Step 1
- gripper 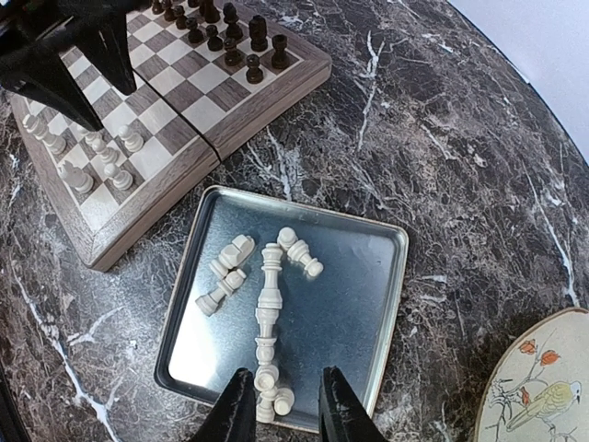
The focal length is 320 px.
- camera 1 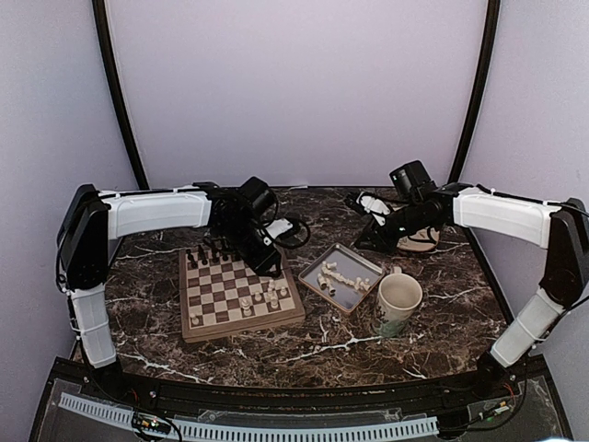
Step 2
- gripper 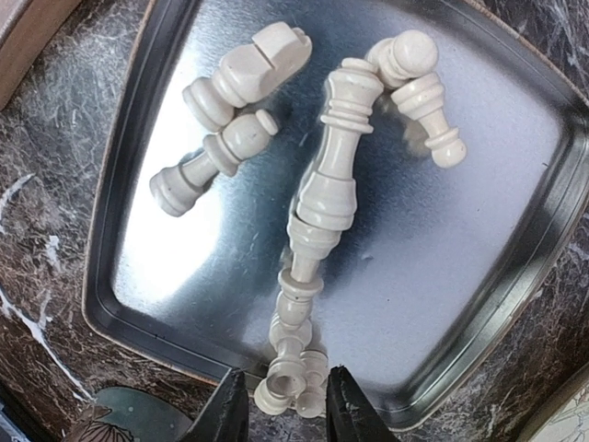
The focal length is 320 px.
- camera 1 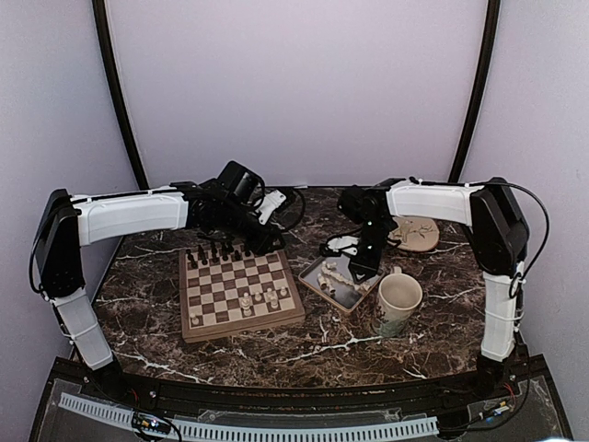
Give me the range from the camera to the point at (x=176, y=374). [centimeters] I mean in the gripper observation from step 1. The point at (x=176, y=374) sits about 21.8 centimeters away.
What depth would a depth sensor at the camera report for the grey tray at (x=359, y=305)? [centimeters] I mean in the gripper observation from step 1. The camera is 23.2 centimeters from the grey tray at (x=359, y=305).
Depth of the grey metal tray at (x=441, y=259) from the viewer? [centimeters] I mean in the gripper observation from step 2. The camera is 11.0 centimeters from the grey metal tray at (x=441, y=259).
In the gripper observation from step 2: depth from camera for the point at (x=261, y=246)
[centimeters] Close to 11.1 centimeters.
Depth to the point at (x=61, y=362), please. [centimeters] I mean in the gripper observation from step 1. Somewhere near 21.7 centimeters.
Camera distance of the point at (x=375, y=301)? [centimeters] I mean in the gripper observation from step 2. It's roughly 11.7 centimeters from the lens.
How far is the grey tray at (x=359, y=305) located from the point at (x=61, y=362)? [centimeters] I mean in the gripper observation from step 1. I get 26.8 centimeters.
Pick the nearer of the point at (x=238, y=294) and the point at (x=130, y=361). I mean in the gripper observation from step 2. That would be the point at (x=238, y=294).
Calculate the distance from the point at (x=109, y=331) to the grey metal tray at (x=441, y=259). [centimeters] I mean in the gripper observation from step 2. Somewhere around 13.9 centimeters.
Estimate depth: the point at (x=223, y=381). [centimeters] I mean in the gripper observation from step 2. Close to 8.1 centimeters.
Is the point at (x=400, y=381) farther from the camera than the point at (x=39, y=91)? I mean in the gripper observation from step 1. Yep.
